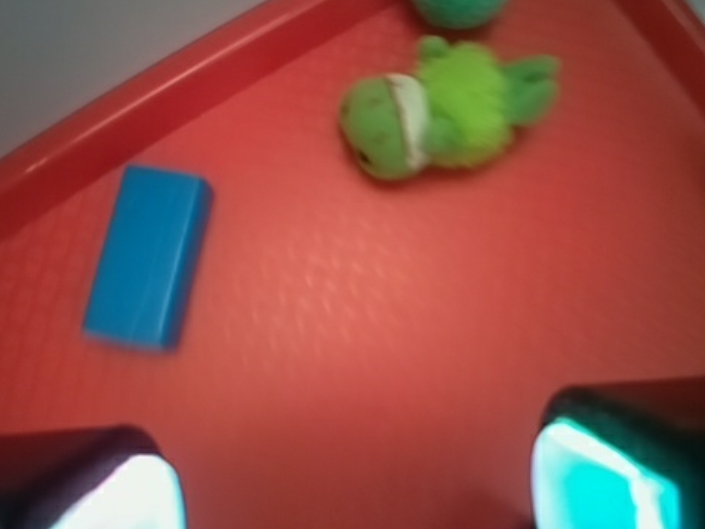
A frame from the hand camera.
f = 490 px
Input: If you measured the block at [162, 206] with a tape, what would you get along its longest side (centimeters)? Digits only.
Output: 5.9
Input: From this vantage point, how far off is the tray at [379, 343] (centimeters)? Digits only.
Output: 17.7
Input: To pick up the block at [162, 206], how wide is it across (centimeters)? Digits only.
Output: 3.0
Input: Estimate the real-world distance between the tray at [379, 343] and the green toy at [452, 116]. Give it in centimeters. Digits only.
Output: 8.1
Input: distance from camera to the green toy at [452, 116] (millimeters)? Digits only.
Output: 157
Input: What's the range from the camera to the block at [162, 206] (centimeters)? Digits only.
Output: 16.3
